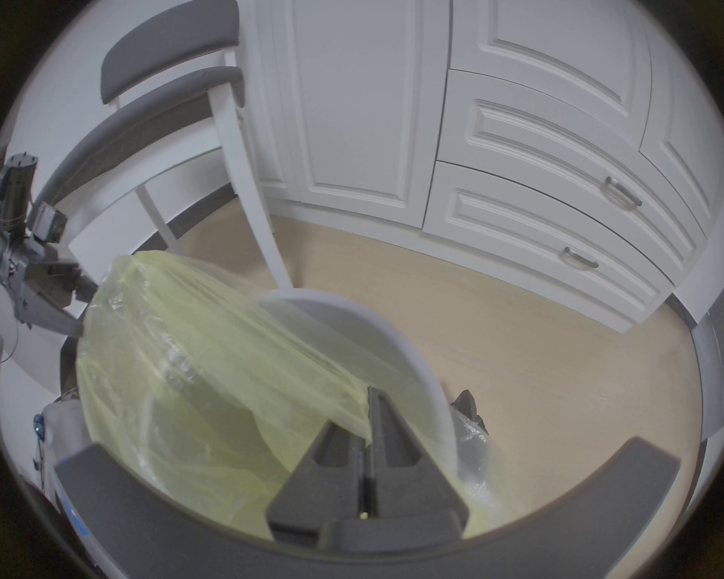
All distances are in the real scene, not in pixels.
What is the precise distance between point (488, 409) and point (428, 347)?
166mm

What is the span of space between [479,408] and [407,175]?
498 millimetres

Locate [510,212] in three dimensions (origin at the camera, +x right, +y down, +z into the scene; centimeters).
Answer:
(32.0, -16.7, 34.2)

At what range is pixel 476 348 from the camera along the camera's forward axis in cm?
36.5

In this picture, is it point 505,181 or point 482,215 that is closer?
point 505,181

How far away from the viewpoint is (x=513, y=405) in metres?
0.280

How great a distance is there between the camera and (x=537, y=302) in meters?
0.430

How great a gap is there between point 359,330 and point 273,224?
68.7cm

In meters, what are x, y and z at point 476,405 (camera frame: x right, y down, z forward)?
(0.208, 0.209, 0.293)

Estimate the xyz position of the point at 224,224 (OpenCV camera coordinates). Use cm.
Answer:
(-59.5, -28.6, 71.9)

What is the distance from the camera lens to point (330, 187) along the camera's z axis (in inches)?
20.43

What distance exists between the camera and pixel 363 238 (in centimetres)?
60.6

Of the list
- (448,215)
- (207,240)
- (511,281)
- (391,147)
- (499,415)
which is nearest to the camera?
(499,415)

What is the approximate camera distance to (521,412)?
26.8cm

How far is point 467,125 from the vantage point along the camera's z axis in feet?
0.879

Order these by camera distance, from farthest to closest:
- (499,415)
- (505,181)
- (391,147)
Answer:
(391,147)
(505,181)
(499,415)

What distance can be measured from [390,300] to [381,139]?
0.363 meters

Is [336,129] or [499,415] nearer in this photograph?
[499,415]

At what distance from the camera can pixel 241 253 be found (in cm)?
58.0

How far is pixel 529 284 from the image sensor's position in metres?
0.435

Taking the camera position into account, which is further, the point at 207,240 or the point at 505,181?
the point at 207,240

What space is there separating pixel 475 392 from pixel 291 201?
2.467 ft

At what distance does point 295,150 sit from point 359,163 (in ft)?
0.667
